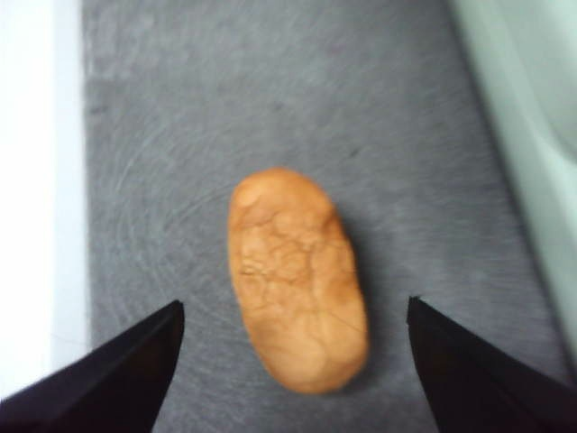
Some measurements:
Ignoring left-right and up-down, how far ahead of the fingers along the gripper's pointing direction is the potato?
31 mm in the pointing direction.

